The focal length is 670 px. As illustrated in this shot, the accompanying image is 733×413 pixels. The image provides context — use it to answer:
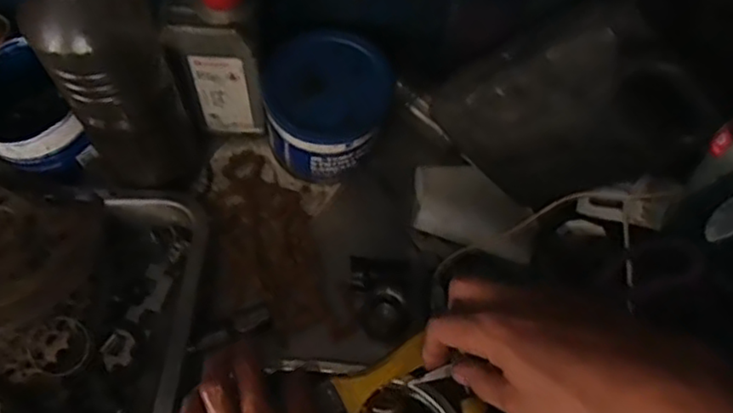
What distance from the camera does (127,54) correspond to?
42.8 cm

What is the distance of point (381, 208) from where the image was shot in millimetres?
599

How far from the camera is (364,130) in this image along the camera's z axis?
54.0cm

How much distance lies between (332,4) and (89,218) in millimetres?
263

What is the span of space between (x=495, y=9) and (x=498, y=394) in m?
0.300

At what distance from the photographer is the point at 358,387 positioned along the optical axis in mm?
492

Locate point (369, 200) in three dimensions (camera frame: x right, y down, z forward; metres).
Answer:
(0.002, -0.005, 0.600)

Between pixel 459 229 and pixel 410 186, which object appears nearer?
pixel 459 229

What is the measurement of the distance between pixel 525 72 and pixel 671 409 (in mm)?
239

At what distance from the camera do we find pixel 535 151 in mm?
524

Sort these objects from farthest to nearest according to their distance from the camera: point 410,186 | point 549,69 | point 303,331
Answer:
point 410,186
point 303,331
point 549,69

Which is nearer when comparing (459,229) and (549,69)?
(549,69)

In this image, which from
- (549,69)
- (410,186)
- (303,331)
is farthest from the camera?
(410,186)

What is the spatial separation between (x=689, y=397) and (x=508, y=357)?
0.088 metres

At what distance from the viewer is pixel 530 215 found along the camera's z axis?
0.598 m

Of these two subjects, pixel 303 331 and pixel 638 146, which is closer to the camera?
pixel 638 146

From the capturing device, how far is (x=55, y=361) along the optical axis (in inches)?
19.61

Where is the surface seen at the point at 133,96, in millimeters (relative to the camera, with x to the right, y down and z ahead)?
(-160, -75, 453)

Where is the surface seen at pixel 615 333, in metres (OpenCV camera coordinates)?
(0.134, 0.069, 0.366)

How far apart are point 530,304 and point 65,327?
1.146ft

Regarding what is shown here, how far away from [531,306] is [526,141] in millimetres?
179

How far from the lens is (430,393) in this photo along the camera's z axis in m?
0.505

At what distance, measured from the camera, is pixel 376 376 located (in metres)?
0.496
